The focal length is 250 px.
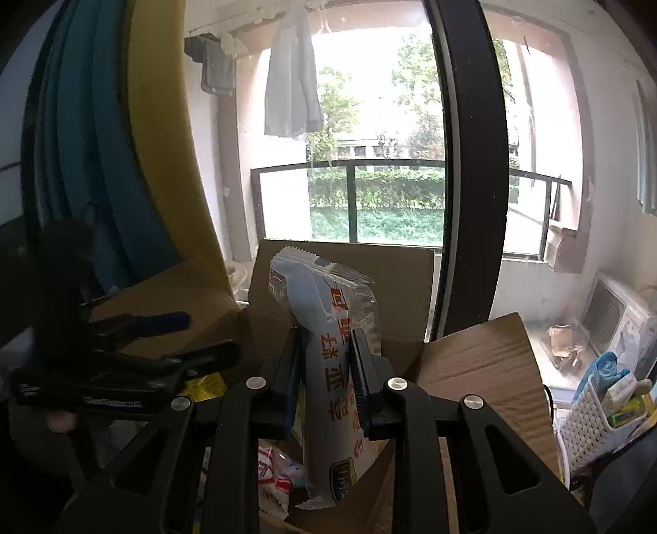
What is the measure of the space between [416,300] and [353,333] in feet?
0.682

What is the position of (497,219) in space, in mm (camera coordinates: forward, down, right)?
(243, -58, 203)

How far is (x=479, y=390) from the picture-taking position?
0.517 ft

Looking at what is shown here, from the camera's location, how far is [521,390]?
0.420 ft

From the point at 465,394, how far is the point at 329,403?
139 mm

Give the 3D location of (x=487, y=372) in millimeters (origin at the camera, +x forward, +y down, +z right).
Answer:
(168, 88, 138)

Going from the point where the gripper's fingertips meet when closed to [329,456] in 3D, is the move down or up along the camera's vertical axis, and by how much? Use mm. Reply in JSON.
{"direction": "down", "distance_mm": 49}

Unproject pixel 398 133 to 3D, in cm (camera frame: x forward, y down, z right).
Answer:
(139.4, -85.2, 46.8)

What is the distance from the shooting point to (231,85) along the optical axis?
3.875 feet

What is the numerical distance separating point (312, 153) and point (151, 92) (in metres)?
1.539

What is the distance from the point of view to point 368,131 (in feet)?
4.739

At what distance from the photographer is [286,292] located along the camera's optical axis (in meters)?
0.109

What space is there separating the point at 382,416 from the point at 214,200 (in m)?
1.946

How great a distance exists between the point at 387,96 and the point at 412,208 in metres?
0.759

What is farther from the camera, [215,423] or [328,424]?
[328,424]

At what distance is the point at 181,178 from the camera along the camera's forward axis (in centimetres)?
28.5

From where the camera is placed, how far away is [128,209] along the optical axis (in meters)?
0.293

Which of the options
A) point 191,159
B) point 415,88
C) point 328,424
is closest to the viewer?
point 328,424

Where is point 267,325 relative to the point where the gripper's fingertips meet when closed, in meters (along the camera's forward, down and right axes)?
(0.243, 0.051, -0.087)

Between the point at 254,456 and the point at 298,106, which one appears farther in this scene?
the point at 298,106

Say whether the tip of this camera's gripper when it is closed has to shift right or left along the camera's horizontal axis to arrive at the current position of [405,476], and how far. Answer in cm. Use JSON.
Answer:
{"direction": "right", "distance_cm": 1.8}

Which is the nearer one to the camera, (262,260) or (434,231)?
(262,260)

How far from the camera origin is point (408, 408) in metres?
0.064

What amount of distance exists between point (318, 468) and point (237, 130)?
1.922 m

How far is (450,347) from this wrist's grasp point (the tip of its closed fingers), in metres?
0.175

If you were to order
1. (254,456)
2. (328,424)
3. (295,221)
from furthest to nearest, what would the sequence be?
(295,221) → (328,424) → (254,456)

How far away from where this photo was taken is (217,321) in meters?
0.340
